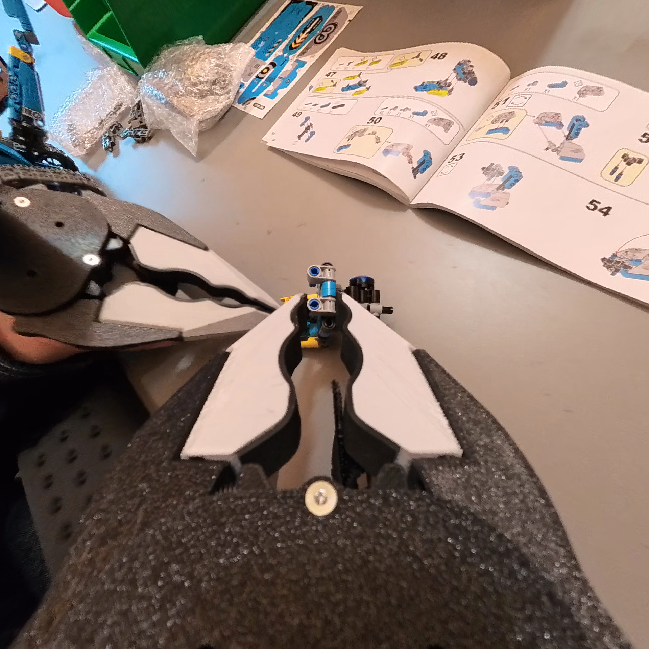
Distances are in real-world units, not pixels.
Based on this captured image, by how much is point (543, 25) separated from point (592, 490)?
0.337 m

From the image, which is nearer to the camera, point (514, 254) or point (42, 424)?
point (514, 254)

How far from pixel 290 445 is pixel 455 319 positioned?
0.466 feet

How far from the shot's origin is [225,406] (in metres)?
0.074

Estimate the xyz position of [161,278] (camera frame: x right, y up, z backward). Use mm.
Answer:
(-102, 29, -170)

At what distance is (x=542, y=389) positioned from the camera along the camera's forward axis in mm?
149

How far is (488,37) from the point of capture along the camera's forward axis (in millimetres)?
234

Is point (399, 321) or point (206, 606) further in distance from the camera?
point (399, 321)

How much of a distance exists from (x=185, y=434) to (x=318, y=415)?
12.6 centimetres

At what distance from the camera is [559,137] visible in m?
0.176

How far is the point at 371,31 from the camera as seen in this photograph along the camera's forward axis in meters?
0.285

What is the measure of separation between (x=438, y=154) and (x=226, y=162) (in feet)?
0.723

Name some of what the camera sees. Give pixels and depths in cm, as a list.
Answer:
- sticker sheet [291, 45]: 32.5 cm
- green box [158, 28]: 31.6 cm

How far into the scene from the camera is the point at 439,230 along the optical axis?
0.645 ft

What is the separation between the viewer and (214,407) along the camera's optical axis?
0.074 meters

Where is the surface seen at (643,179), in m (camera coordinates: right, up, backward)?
(0.188, 0.085, -0.161)

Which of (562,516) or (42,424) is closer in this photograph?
(562,516)

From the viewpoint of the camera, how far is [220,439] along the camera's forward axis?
0.066m
